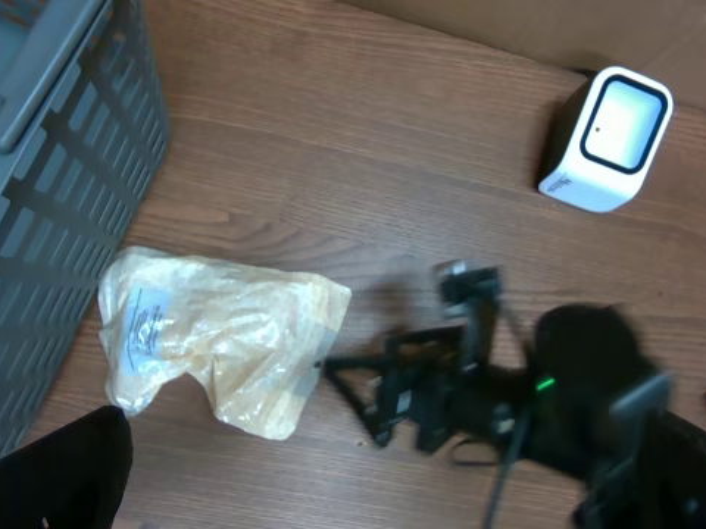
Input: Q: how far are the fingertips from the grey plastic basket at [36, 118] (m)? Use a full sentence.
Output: The grey plastic basket at [36, 118] lies roughly 0.192 m from the fingertips.
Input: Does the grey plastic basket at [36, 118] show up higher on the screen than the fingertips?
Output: Yes.
